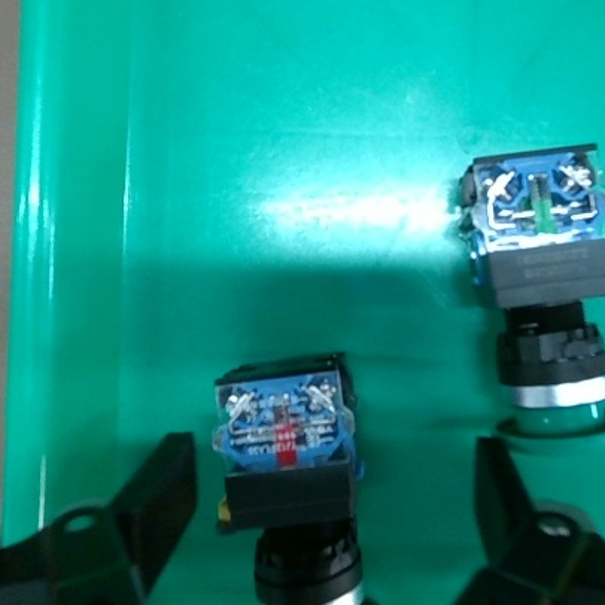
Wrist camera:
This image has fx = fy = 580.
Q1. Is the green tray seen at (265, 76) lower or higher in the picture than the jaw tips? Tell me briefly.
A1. In the picture, the green tray seen at (265, 76) appears higher than the jaw tips.

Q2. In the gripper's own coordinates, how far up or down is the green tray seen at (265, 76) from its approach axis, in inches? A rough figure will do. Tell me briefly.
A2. 4 inches up in the tool frame.

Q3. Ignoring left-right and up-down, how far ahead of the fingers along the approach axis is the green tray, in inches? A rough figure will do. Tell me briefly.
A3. Something like 1 inch.

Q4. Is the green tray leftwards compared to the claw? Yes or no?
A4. Yes.

